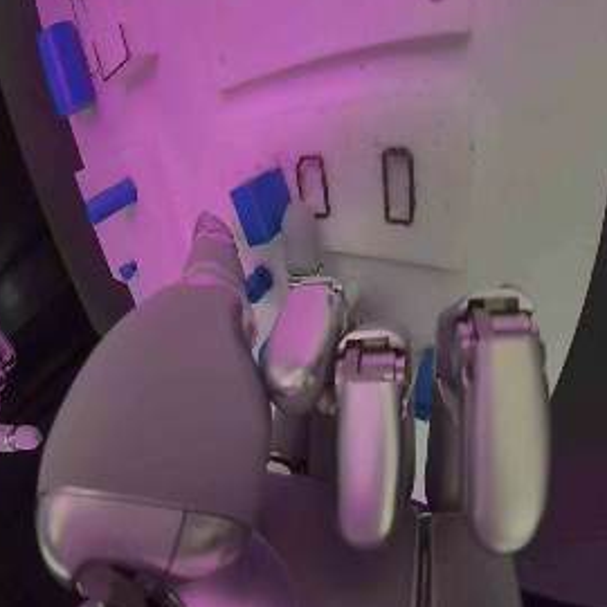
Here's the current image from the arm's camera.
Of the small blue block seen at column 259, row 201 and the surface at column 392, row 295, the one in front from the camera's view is the small blue block seen at column 259, row 201.
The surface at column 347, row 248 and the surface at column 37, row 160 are 50.9cm apart.
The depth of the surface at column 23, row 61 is 23.1cm.
